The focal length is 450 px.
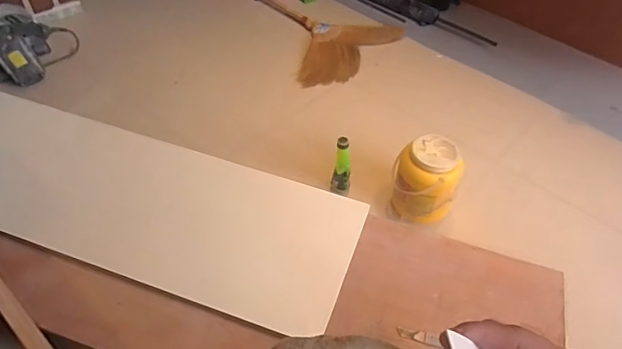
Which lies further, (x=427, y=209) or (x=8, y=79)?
(x=8, y=79)

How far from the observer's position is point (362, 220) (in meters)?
1.069

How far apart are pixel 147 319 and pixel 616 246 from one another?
1.144 metres

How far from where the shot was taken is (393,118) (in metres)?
1.573

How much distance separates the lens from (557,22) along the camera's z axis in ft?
6.297

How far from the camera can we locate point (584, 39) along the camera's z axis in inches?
74.30

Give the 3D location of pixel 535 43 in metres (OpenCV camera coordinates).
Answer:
(0.912, -0.531, 1.773)

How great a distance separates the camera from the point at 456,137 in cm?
150.4

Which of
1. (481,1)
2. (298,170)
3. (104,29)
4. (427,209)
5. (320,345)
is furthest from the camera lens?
(481,1)

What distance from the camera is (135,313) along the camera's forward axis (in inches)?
35.08

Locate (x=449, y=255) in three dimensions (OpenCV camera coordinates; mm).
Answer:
(306, 178, 984)

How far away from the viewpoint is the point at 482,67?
6.071 ft

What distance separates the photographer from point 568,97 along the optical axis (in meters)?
1.688

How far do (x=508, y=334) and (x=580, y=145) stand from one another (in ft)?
4.655

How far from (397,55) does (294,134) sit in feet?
1.834

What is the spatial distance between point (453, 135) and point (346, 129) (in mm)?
368

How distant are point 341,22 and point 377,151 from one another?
0.761 metres

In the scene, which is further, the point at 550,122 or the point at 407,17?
the point at 407,17

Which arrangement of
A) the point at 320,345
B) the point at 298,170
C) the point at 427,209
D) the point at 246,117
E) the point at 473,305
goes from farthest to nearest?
the point at 246,117 > the point at 298,170 > the point at 427,209 > the point at 473,305 > the point at 320,345

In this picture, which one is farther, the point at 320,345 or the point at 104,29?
the point at 104,29

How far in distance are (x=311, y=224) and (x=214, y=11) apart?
4.175 feet

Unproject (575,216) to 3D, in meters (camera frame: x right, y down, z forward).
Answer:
(0.740, 0.117, 1.224)

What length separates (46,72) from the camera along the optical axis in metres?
1.594
